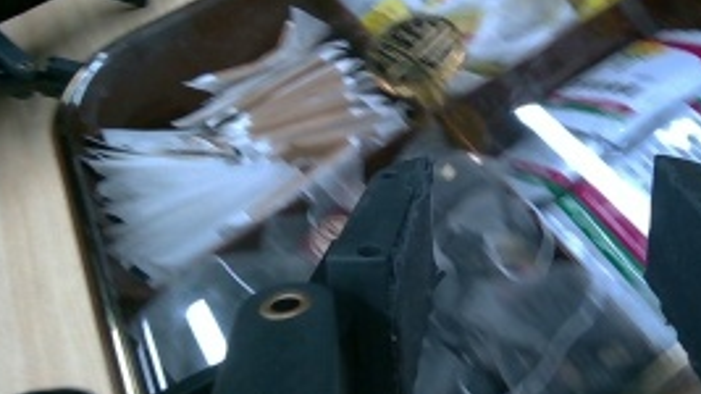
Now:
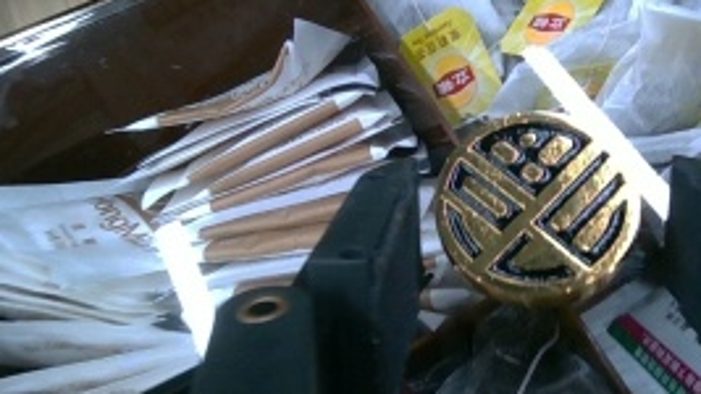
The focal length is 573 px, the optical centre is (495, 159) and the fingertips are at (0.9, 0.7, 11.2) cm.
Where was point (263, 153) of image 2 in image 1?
[280, 89]
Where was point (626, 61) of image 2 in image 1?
[490, 9]
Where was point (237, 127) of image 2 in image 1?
[262, 76]
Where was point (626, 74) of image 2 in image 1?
[491, 17]
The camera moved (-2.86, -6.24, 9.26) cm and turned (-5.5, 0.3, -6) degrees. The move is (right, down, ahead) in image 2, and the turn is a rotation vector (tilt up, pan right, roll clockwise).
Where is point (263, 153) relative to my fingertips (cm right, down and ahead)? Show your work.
In image 1: (280, 89)
Lens distortion: small
With the camera's turn undone = (280, 89) rotated by (5.5, -0.3, 6) degrees = (284, 9)
Parallax in y = 9 − 153 = -144 px
Pixels from centre = 9 − 159 = -150 px
Depth = (focal length × move down − pixels from centre × move ahead) ÷ parallax = (573 × (-6.24) − (-150) × 9.26) ÷ (-144) = (-3575.52 − (-1389)) ÷ (-144) = -2186.52 ÷ (-144) = 15.2 cm
Right of the camera = (x − centre x) × depth ÷ focal length = (263 − 495) × 15.2 ÷ 573 = -6.2 cm
Down from the camera = (y − centre y) × depth ÷ focal length = (153 − 159) × 15.2 ÷ 573 = -0.2 cm
Offset = (right, down, depth) − fingertips = (-6.2, -0.2, 15.2) − (0.9, 0.7, 11.2) = (-7.1, -0.9, 4.0) cm
Between the fingers? no
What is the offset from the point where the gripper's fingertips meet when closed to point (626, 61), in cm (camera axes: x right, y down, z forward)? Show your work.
In image 1: (490, 9)
Lens distortion: small
With the camera's turn undone = (490, 9) rotated by (5.5, -0.3, 6) degrees = (506, -51)
Parallax in x = 506 − 626 = -120 px
Pixels from centre = 506 − 495 = 11 px
Depth = (focal length × move right − pixels from centre × move ahead) ÷ parallax = (573 × (-2.86) − 11 × 9.26) ÷ (-120) = (-1638.78 − 101.86) ÷ (-120) = -1740.64 ÷ (-120) = 14.5 cm
Right of the camera = (x − centre x) × depth ÷ focal length = (626 − 495) × 14.5 ÷ 573 = 3.3 cm
Down from the camera = (y − centre y) × depth ÷ focal length = (61 − 159) × 14.5 ÷ 573 = -2.5 cm
Offset = (right, down, depth) − fingertips = (3.3, -2.5, 14.5) − (0.9, 0.7, 11.2) = (2.4, -3.2, 3.3) cm
Between the fingers? no
